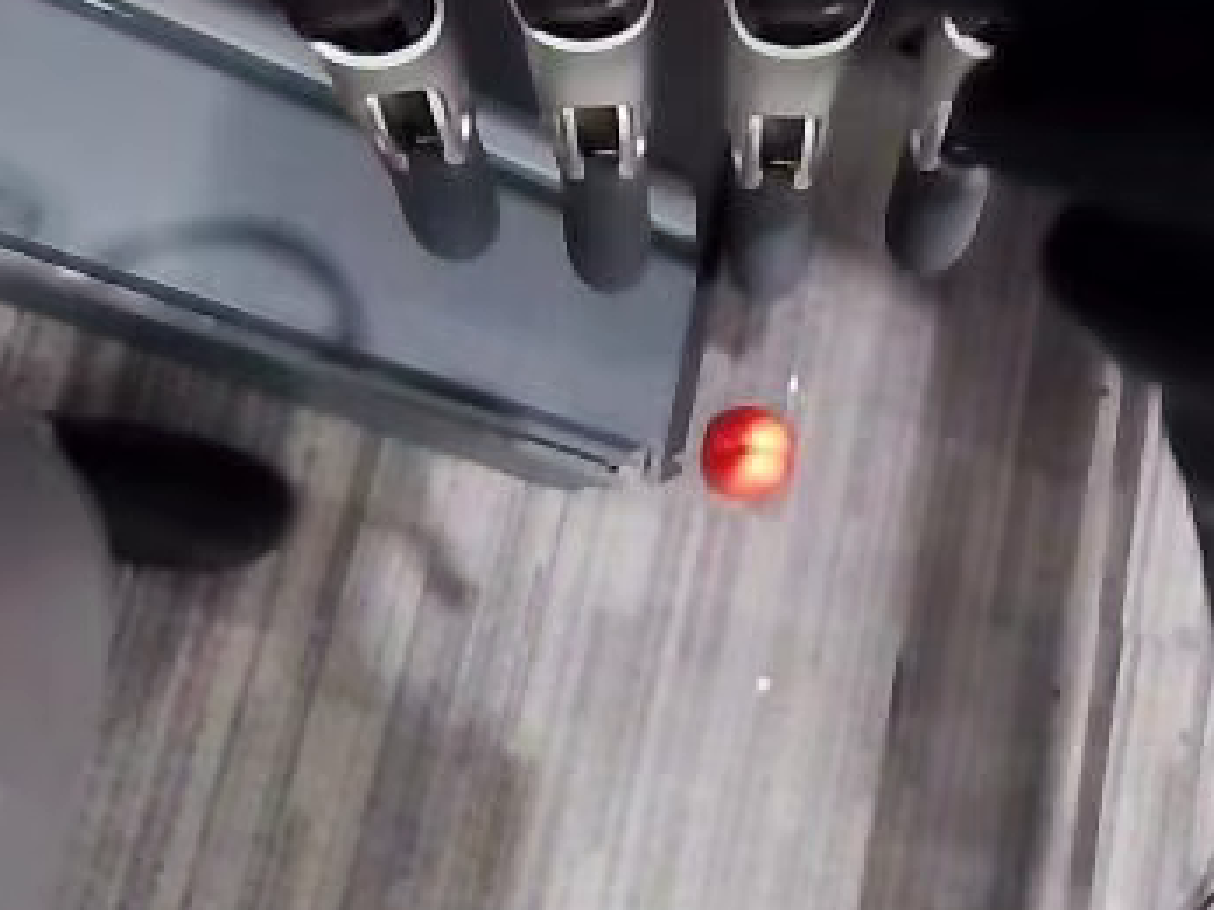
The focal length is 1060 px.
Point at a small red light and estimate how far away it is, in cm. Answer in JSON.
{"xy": [746, 442], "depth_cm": 66.6}
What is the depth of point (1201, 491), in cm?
8.7
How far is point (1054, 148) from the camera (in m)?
0.068
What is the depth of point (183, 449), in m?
0.533
